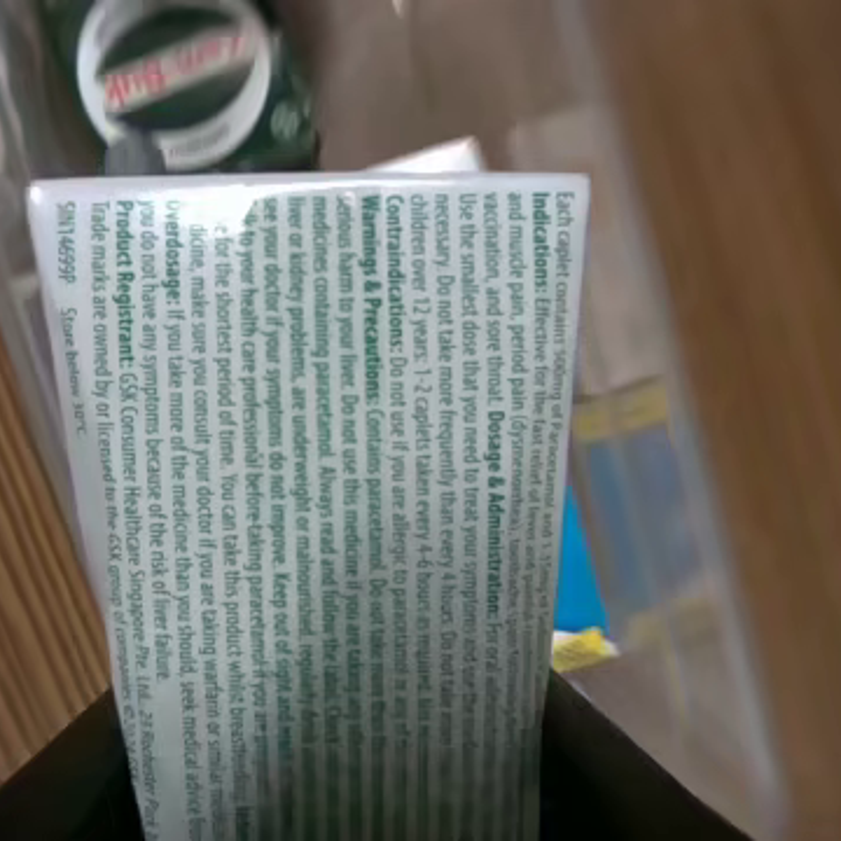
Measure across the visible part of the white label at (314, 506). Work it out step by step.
Actual size ≈ 4.5 cm
Edge pixels: (78, 506), (561, 506)
Size in the image = 561 - 78 = 483 px
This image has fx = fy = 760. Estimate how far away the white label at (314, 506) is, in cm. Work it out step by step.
Depth = focal length × actual size / size in the image = 760 × 4.5 / 483 = 7.1 cm
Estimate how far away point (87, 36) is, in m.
0.216
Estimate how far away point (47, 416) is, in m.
0.251
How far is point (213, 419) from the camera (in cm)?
6.8
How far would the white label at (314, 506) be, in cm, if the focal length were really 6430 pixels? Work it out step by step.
Depth = focal length × actual size / size in the image = 6430 × 4.5 / 483 = 59.9 cm
